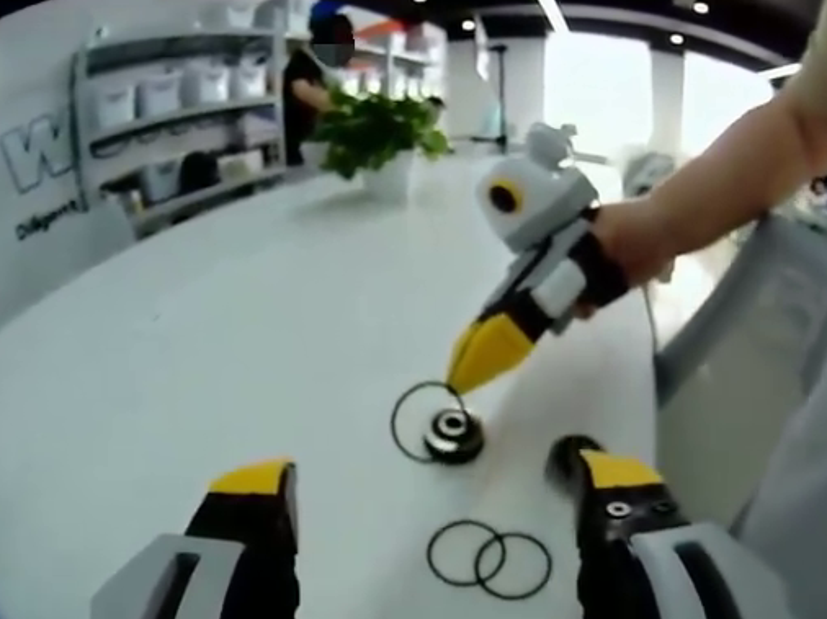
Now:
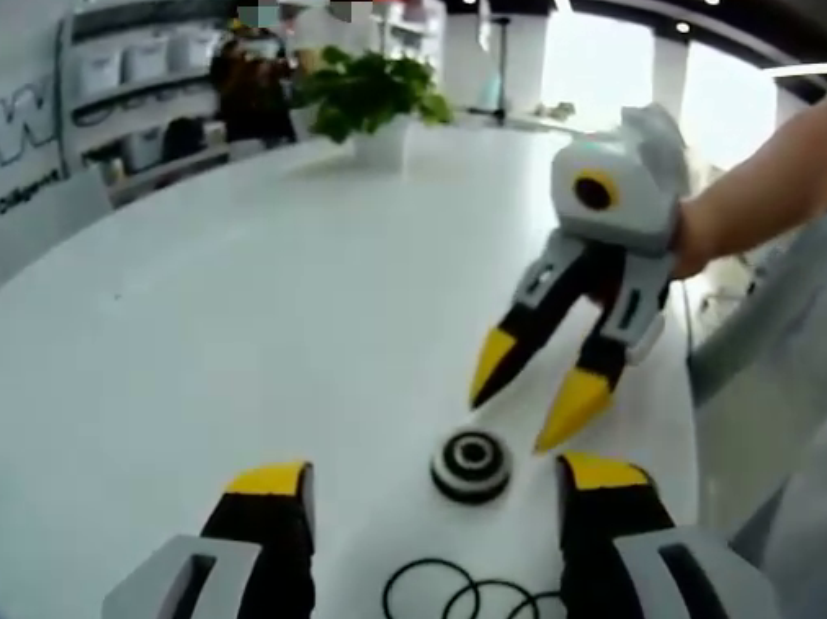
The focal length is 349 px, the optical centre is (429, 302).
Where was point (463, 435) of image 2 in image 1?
[445, 411]
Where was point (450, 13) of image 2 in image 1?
[450, 41]
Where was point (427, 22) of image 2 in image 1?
[428, 51]
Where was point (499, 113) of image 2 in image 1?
[501, 140]
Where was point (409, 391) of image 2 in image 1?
[409, 383]
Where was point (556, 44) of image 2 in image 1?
[555, 66]
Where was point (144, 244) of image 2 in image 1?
[173, 272]
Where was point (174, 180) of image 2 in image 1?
[194, 213]
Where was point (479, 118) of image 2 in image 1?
[483, 146]
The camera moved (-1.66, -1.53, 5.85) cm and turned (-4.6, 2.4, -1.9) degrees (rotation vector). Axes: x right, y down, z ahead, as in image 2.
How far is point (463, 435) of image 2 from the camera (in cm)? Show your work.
Match in image 1: (445, 411)
Lens distortion: small
With the camera's turn undone = (445, 411) rotated by (4.6, -2.4, 1.9) degrees = (427, 381)
Disparity in y = 381 - 435 = -54 px
Pixels from centre = 381 - 302 = 79 px
Depth = (focal length × move down - pixels from centre × move ahead) / disparity = (349 × (-1.53) - 79 × 5.85) / (-54) = (-533.97 - 462.15) / (-54) = -996.12 / (-54) = 18.4 cm
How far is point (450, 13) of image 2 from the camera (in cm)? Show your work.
Match in image 1: (450, 41)
Lens distortion: too large to triangulate
Depth ≈ 373.2 cm
